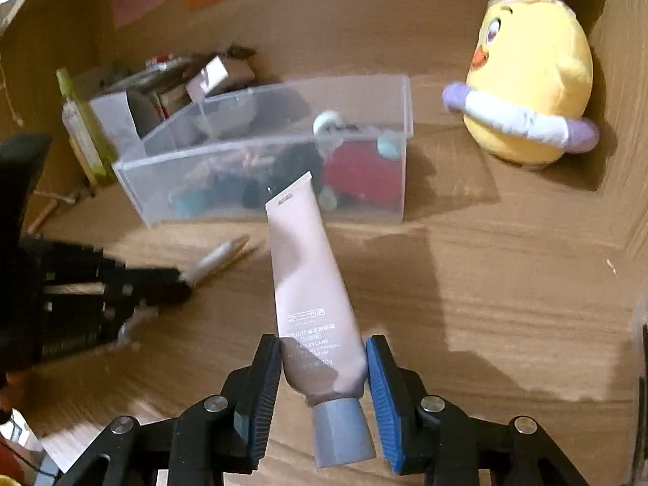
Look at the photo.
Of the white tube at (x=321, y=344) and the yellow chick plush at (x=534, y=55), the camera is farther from the yellow chick plush.
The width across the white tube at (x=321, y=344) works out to 3.0cm.
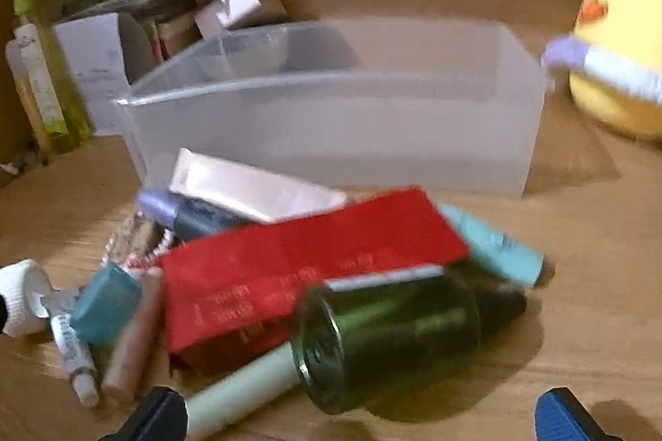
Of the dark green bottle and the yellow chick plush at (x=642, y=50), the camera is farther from the yellow chick plush.
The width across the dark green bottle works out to 3.6cm.
